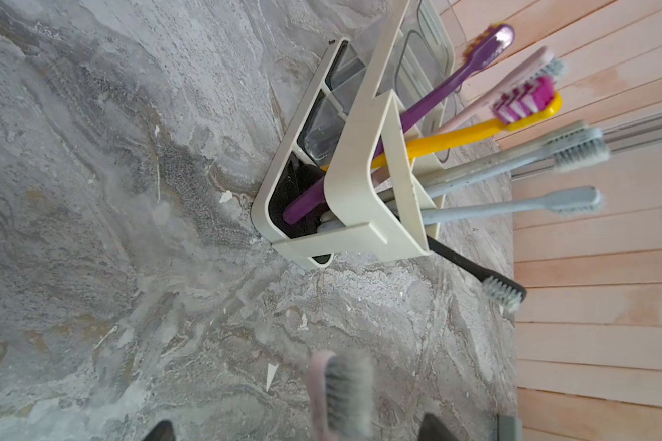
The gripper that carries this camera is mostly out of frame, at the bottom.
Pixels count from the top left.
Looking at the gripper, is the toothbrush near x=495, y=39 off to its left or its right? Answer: Right.
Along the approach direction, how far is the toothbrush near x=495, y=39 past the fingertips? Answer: About 14.5 centimetres.
